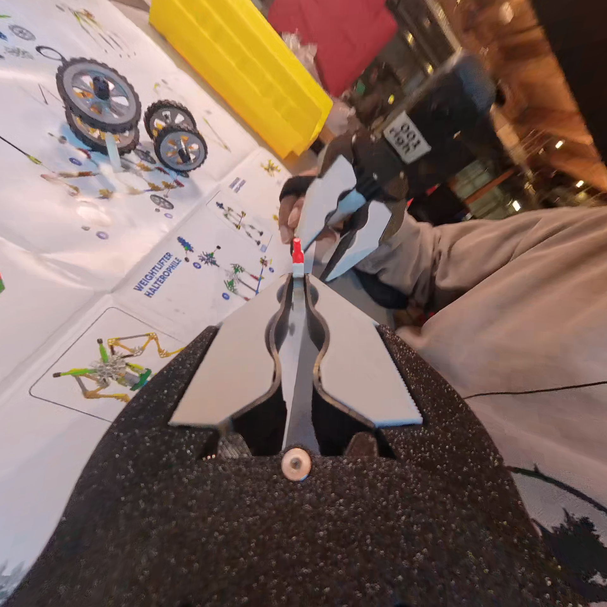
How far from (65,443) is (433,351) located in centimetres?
32.4

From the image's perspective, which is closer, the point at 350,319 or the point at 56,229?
the point at 350,319

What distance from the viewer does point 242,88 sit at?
406 millimetres

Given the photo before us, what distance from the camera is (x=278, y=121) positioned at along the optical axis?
1.395ft

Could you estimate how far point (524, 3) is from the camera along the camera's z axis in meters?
3.825

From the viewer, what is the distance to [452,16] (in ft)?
15.490

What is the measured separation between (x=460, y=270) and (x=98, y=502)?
0.458 m

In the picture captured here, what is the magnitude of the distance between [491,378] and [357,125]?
42.87 inches

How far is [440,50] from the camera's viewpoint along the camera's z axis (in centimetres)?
455.5

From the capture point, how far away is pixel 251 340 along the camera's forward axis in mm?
90

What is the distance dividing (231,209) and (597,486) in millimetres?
373

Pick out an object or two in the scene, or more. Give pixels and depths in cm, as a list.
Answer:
- red bin [345, 39]: 78.1 cm

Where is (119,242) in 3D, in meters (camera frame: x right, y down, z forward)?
(-0.124, -0.041, 0.172)

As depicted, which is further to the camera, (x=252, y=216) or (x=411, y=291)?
(x=411, y=291)

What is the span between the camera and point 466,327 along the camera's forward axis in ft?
0.971

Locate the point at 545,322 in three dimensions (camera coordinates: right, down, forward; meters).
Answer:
(0.236, 0.019, 0.248)

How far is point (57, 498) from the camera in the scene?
10.0 centimetres

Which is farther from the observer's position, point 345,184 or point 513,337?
point 513,337
